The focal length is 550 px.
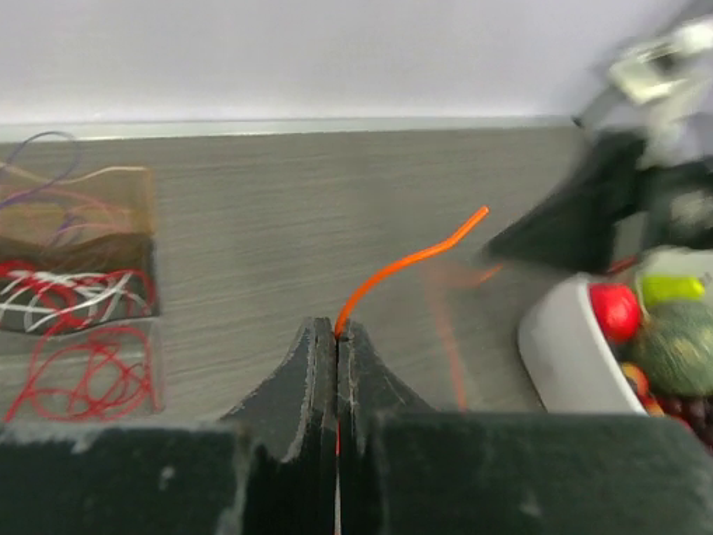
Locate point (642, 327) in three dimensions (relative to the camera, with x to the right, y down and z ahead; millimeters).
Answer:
(348, 72, 672)

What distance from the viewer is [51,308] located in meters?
0.44

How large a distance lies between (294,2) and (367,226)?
264mm

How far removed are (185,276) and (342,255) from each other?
181mm

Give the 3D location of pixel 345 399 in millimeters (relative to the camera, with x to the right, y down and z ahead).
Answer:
(-2, 21, 90)

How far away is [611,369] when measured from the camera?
0.52 metres

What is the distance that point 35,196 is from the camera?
0.51 meters

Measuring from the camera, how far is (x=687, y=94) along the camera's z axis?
34.5 cm

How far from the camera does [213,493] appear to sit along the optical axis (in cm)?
3.2

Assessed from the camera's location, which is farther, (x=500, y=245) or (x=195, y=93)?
(x=195, y=93)

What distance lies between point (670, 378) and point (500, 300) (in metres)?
0.21

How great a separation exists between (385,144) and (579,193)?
0.42 meters

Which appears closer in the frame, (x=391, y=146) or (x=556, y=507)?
(x=556, y=507)

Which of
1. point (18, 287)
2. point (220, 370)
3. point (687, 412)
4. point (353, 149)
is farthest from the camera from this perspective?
point (353, 149)

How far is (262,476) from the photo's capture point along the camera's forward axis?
41mm

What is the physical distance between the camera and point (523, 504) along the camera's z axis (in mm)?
32

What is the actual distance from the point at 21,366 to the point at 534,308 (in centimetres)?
53.0

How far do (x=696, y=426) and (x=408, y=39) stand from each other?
0.56 metres

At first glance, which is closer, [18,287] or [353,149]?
[18,287]

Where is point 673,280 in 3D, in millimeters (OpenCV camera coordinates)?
(421, 18, 732)

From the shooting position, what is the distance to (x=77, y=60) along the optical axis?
1.786ft

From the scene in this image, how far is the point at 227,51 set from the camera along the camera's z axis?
60.0cm

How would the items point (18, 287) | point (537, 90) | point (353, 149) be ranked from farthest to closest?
point (537, 90)
point (353, 149)
point (18, 287)
